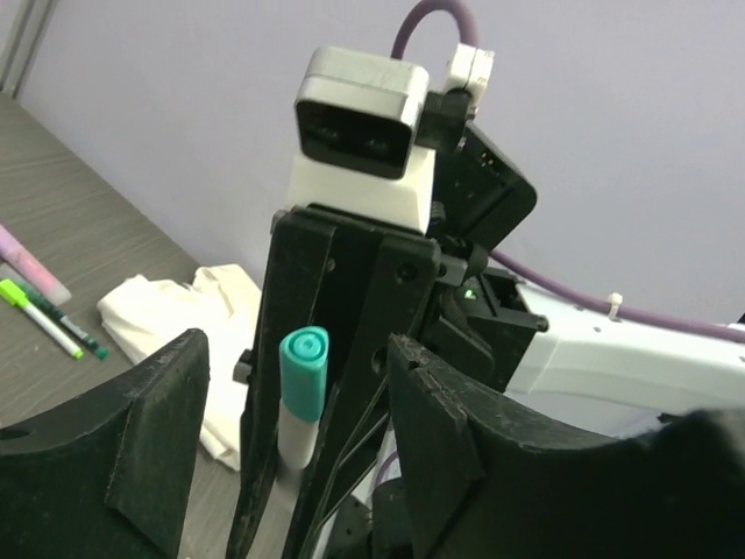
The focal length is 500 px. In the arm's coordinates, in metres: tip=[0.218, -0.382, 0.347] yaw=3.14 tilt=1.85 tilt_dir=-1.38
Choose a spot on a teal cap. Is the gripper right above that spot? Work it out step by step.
Teal cap: pixel (306, 342)
Spot straight below the gripper: below the picture
Error right in the picture ≈ -0.005 m
Error up in the picture ≈ -0.018 m, ignoring height (the point only appears above the landing spot because of the viewpoint)
Picture right, in the arm's axes = (cos(yaw), sin(yaw)) = (cos(3.14), sin(3.14)) = (-1.000, 0.002)
Picture up, in the arm's axes = (-sin(yaw), cos(yaw)) = (-0.002, -1.000)
Move = error right × picture right + error up × picture up = -0.005 × (-1.000, 0.002) + (-0.018) × (-0.002, -1.000) = (0.005, 0.018) m
Goal = tip + move = (0.218, -0.382) + (0.005, 0.018) = (0.223, -0.364) m
Length of the move = √(0.005² + 0.018²) = 0.019 m
Lined up (within 0.02 m)? 0.019 < 0.02, so yes
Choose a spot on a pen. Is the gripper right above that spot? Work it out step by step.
Pen: pixel (8, 290)
Spot straight below the gripper: below the picture
Error right in the picture ≈ -0.143 m
Error up in the picture ≈ 0.295 m
Picture right, in the arm's axes = (cos(yaw), sin(yaw)) = (cos(3.14), sin(3.14)) = (-1.000, 0.002)
Picture up, in the arm's axes = (-sin(yaw), cos(yaw)) = (-0.002, -1.000)
Move = error right × picture right + error up × picture up = -0.143 × (-1.000, 0.002) + 0.295 × (-0.002, -1.000) = (0.142, -0.295) m
Goal = tip + move = (0.218, -0.382) + (0.142, -0.295) = (0.360, -0.677) m
Length of the move = √(0.142² + (-0.295)²) = 0.327 m
Lined up (within 0.02 m)? 0.327 ≥ 0.02, so no
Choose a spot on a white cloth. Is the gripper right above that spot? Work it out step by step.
White cloth: pixel (149, 309)
Spot straight below the gripper: below the picture
Error right in the picture ≈ -0.017 m
Error up in the picture ≈ 0.342 m
Picture right, in the arm's axes = (cos(yaw), sin(yaw)) = (cos(3.14), sin(3.14)) = (-1.000, 0.002)
Picture up, in the arm's axes = (-sin(yaw), cos(yaw)) = (-0.002, -1.000)
Move = error right × picture right + error up × picture up = -0.017 × (-1.000, 0.002) + 0.342 × (-0.002, -1.000) = (0.016, -0.342) m
Goal = tip + move = (0.218, -0.382) + (0.016, -0.342) = (0.234, -0.724) m
Length of the move = √(0.016² + (-0.342)²) = 0.342 m
Lined up (within 0.02 m)? 0.342 ≥ 0.02, so no
